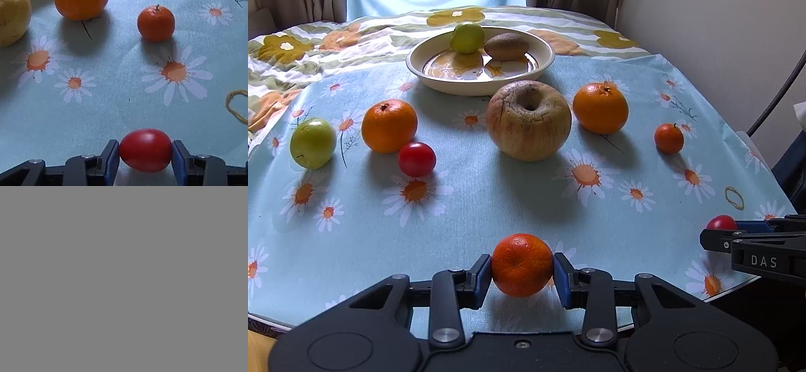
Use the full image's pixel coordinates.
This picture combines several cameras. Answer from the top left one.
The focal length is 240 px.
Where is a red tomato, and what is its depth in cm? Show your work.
Pixel: (145, 150)
Opposite edges: (145, 128), (145, 172)
Size in the image = 172 - 128 = 44 px
Real size ~ 2.6 cm
Depth = focal length * real size / size in the image = 240 * 2.6 / 44 = 14.2 cm
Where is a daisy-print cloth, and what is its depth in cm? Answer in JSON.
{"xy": [140, 71], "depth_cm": 21.3}
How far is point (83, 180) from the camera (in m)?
0.077
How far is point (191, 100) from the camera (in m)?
0.197
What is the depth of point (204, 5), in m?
0.262
